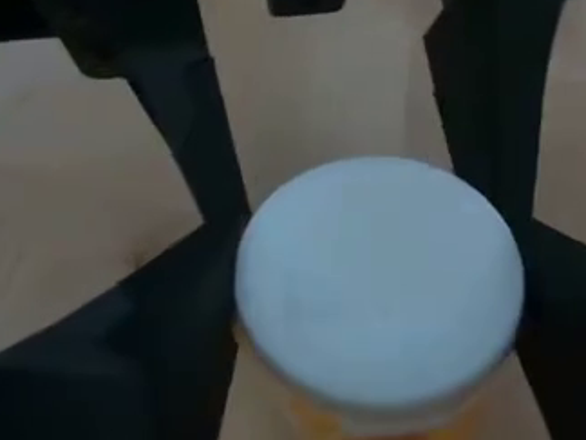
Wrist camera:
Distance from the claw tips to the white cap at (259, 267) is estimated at 2.7 cm.
